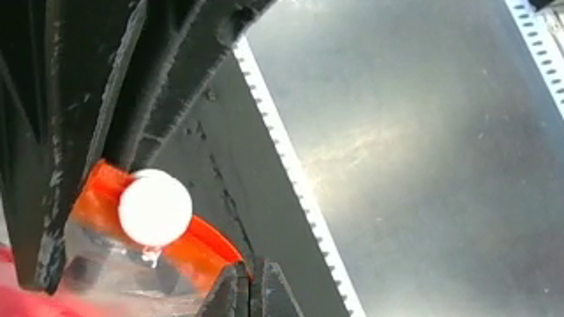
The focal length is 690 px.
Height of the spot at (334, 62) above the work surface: 0.0 centimetres.
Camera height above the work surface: 38.5 centimetres.
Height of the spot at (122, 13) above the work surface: 28.1 centimetres.
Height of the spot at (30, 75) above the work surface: 24.7 centimetres.
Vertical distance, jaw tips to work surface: 25.7 centimetres.
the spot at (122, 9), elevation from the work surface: 28.2 centimetres.
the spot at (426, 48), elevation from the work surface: 0.0 centimetres.
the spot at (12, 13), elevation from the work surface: 25.2 centimetres.
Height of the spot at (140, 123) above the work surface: 25.8 centimetres.
